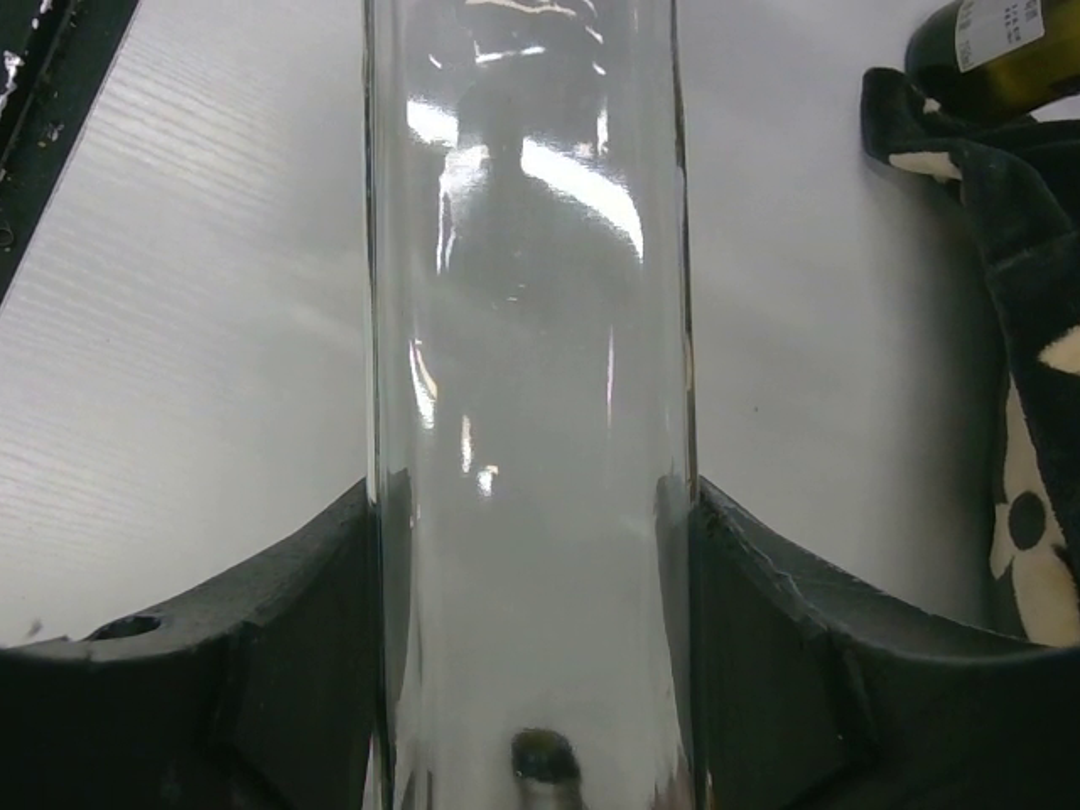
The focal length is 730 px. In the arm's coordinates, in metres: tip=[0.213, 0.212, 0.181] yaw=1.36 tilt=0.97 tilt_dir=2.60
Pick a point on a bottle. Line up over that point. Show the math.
Bottle: pixel (1004, 54)
Going straight down, the gripper lands at: (367, 449)
Error right in the picture ≈ 0.314 m
Error up in the picture ≈ 0.201 m
Picture right, in the arm's axes = (cos(yaw), sin(yaw)) = (cos(1.36), sin(1.36)) = (0.209, 0.978)
Picture up, in the arm's axes = (-sin(yaw), cos(yaw)) = (-0.978, 0.209)
Move = error right × picture right + error up × picture up = 0.314 × (0.209, 0.978) + 0.201 × (-0.978, 0.209) = (-0.131, 0.349) m
Goal = tip + move = (0.213, 0.212) + (-0.131, 0.349) = (0.082, 0.561) m
Length of the move = √((-0.131)² + 0.349²) = 0.373 m
Lined up before the move (within 0.02 m)? 0.373 ≥ 0.02, so no
